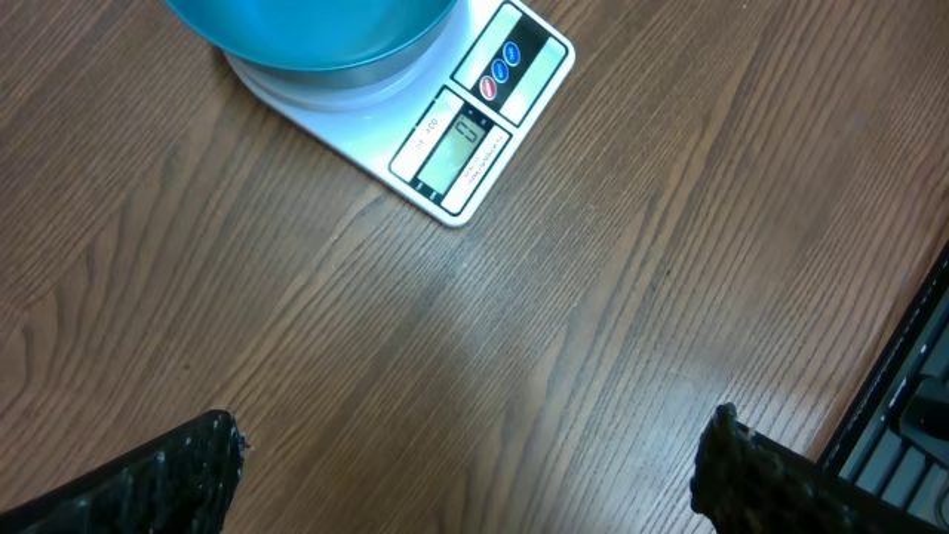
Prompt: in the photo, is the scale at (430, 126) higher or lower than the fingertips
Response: Higher

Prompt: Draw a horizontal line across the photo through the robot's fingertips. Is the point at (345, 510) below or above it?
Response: Below

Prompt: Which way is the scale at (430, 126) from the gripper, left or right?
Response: Left

